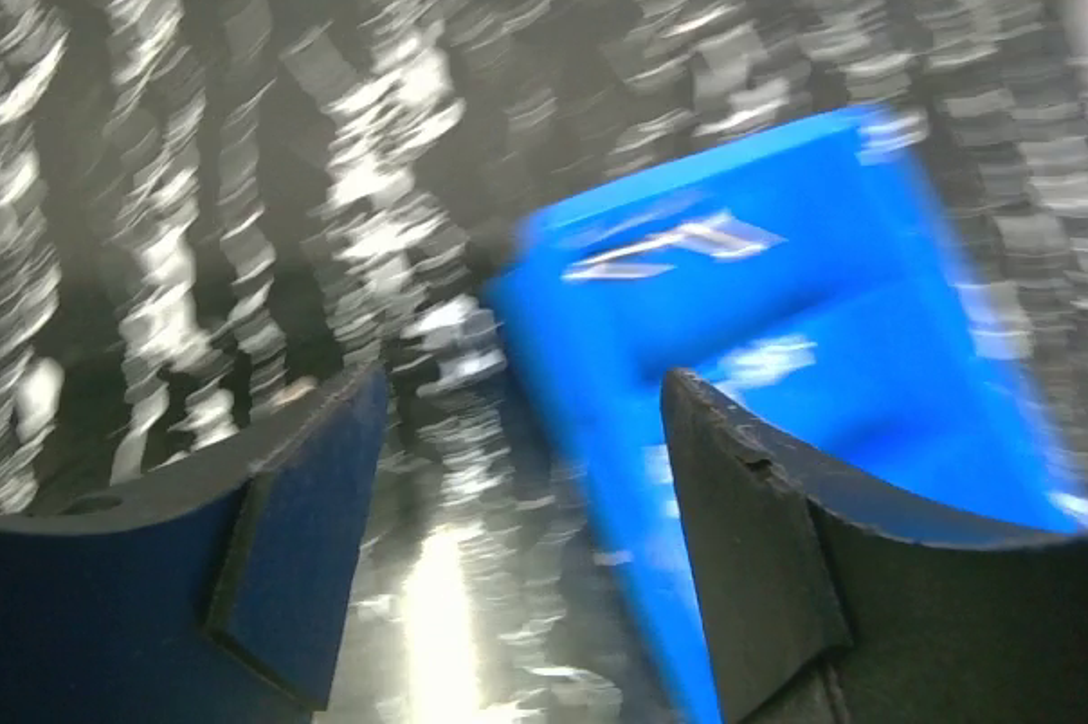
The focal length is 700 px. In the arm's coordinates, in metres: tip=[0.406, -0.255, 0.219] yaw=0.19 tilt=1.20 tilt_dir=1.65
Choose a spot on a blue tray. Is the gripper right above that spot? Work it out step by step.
Blue tray: pixel (784, 263)
Going straight down, the gripper lands at: (401, 465)
Gap right in the image: about 0.206 m
Gap up in the image: about 0.118 m
Image right, in the arm's axes = (cos(yaw), sin(yaw)) = (cos(0.19), sin(0.19)) = (0.982, 0.189)
Image up, in the arm's axes = (-sin(yaw), cos(yaw)) = (-0.189, 0.982)
Move = gap right * image right + gap up * image up = 0.206 * (0.982, 0.189) + 0.118 * (-0.189, 0.982) = (0.180, 0.155) m
Goal = tip + move = (0.406, -0.255) + (0.180, 0.155) = (0.586, -0.100) m
Length of the move = sqrt(0.180^2 + 0.155^2) = 0.238 m
Lined up (within 0.02 m)? 0.238 >= 0.02, so no
